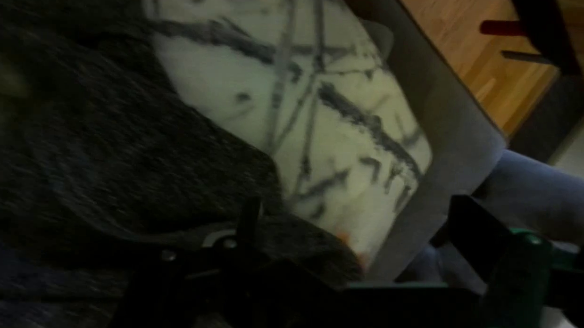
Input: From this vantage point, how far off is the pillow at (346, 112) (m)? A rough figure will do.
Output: 0.33 m
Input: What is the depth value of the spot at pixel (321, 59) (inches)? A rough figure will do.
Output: 12 in
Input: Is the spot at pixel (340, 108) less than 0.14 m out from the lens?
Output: No
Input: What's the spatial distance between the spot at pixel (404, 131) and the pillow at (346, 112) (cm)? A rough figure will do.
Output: 11 cm
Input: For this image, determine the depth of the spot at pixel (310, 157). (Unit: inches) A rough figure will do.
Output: 12 in
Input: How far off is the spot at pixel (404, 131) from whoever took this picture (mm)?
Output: 402 mm
